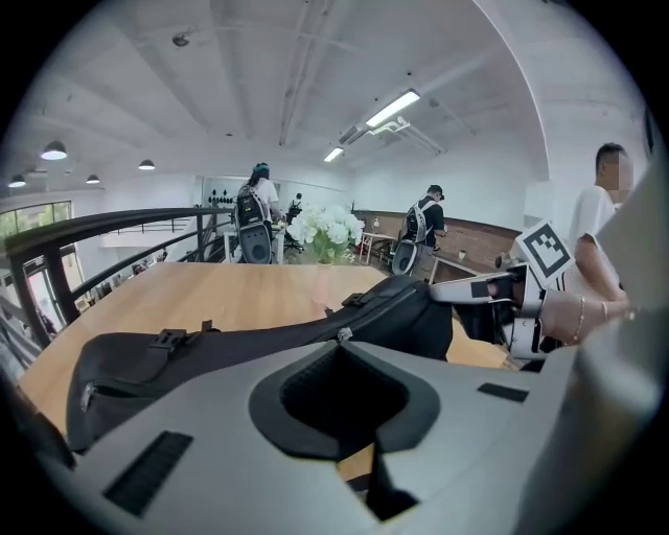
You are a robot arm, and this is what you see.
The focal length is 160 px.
What depth does the camera see point x=247, y=155 at? [cm] Roughly is fine. Return JSON.

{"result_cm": 425}

Figure out whether point x=446, y=316 or point x=395, y=189 is nearer the camera. Return JSON.

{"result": "point x=446, y=316"}

Would you say point x=323, y=168 is behind point x=287, y=242, depth-wise, from the camera's view? Return JSON.

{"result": true}

Estimate, in the real 3D scene, the distance from point x=323, y=168 to point x=287, y=242. [cm] Roughly is fine. Return JSON.

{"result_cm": 310}

